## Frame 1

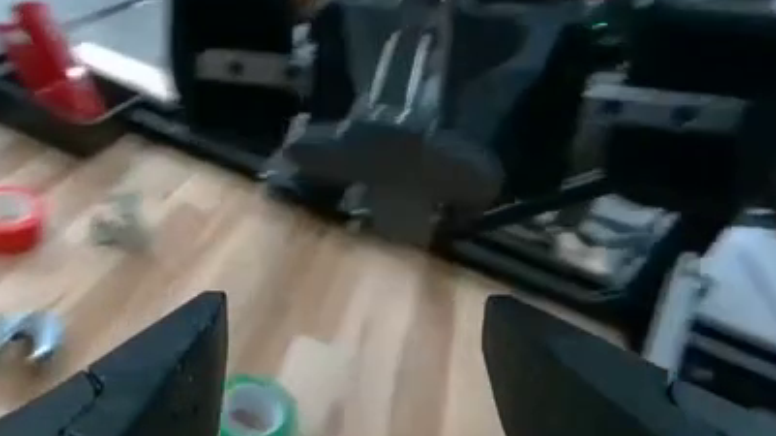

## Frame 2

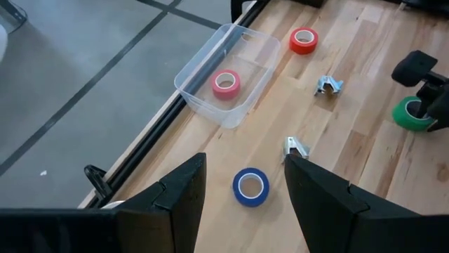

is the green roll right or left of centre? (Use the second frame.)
Right
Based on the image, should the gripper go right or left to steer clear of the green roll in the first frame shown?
Right
